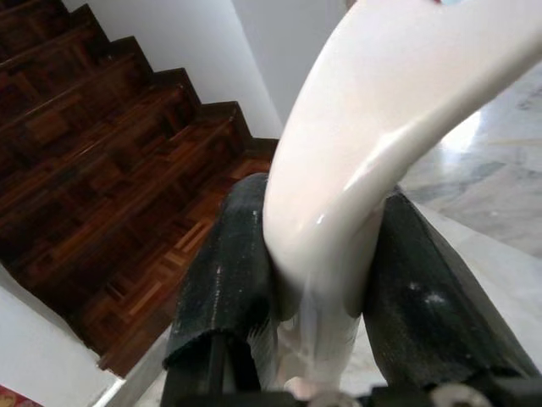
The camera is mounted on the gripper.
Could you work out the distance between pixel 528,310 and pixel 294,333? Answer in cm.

90.4 centimeters

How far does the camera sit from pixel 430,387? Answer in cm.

7.3 centimeters

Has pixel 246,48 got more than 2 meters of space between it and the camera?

no

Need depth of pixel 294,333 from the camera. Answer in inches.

2.8 inches

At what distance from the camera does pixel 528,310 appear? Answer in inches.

29.4 inches

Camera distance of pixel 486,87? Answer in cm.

7.3 centimeters

